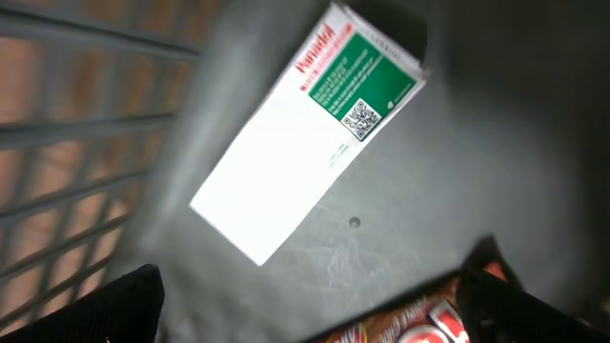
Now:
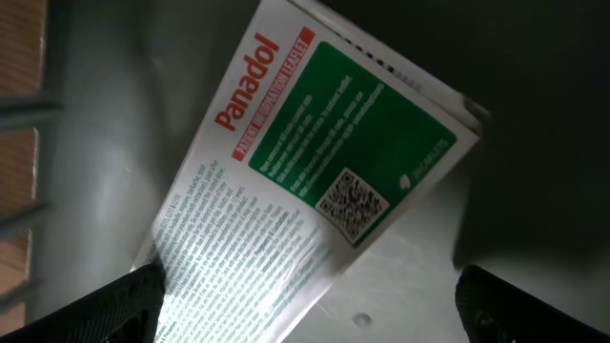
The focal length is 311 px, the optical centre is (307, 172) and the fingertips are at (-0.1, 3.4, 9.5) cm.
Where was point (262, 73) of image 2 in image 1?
[324, 44]
